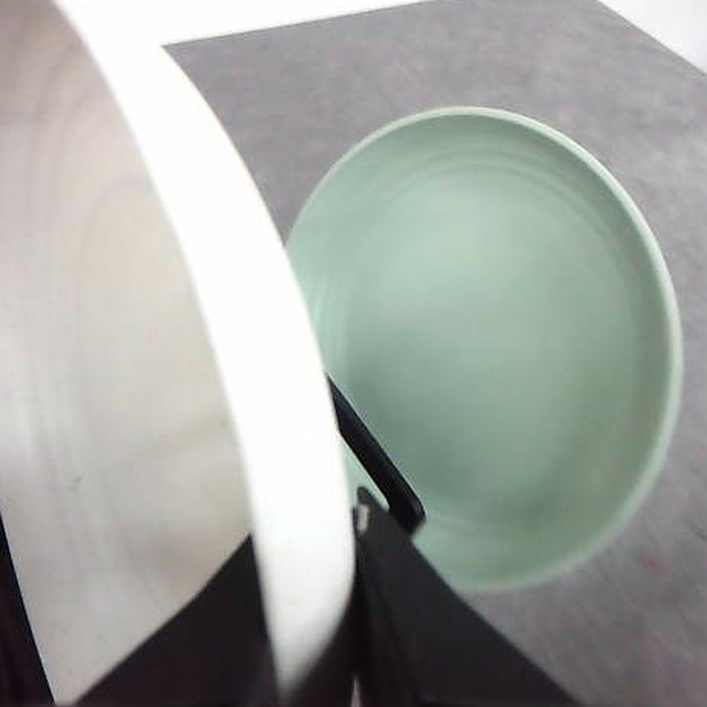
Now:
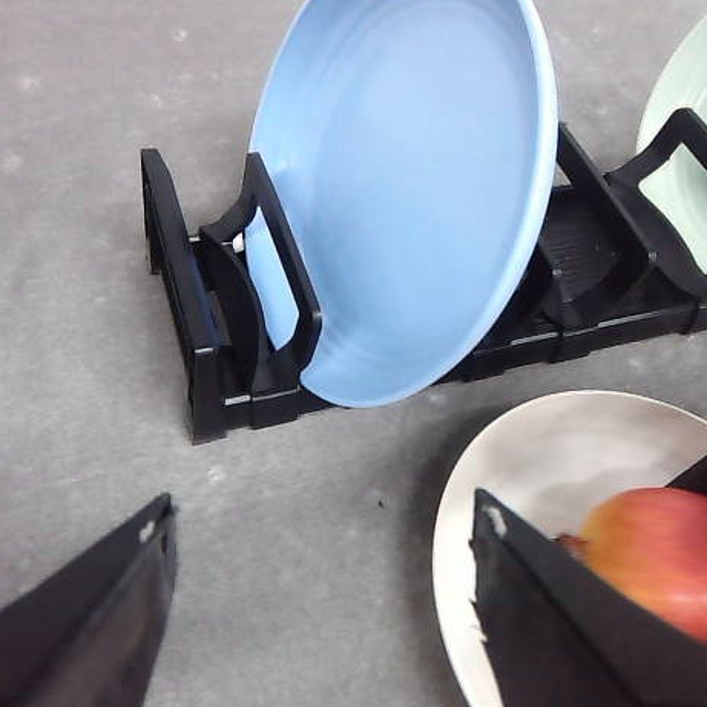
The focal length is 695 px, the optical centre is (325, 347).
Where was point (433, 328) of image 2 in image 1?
out of view
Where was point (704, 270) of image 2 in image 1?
hidden
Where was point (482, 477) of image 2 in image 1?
out of view
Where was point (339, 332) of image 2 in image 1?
out of view
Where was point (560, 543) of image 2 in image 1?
on the gripper
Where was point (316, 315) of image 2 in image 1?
out of view
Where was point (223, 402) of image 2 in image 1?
out of view
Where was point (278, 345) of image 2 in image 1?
out of view
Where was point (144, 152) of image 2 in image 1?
out of view
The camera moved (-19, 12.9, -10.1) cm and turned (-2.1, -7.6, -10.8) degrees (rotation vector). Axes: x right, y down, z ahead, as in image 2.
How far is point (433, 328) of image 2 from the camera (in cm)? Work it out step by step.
Match in image 1: out of view, so can't triangulate
Depth by eye ≈ 29.1 cm
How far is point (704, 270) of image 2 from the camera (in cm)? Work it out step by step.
Match in image 1: hidden, so can't triangulate
Depth by eye ≈ 42.3 cm
